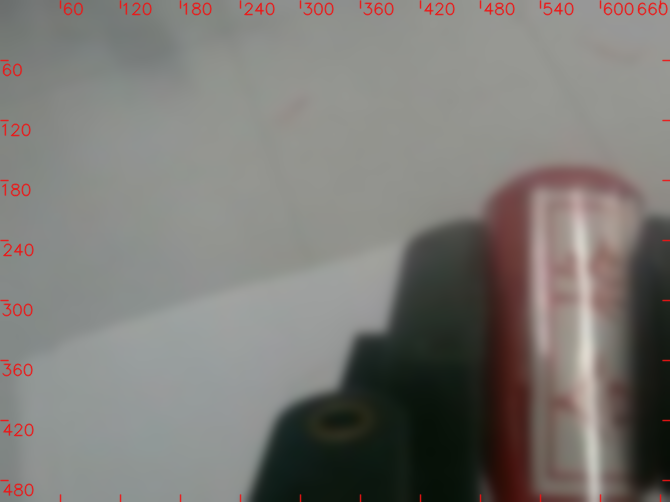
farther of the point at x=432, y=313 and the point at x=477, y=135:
The point at x=477, y=135.
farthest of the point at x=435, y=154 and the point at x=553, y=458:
The point at x=435, y=154.
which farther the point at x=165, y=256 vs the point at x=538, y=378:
The point at x=165, y=256.
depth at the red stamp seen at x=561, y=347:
9.1 cm.
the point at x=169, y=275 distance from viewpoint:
23.9 cm.
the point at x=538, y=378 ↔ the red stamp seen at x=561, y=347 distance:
0.4 cm.
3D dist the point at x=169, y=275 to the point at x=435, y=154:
8.3 cm.
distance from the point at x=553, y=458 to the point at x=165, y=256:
17.1 cm.
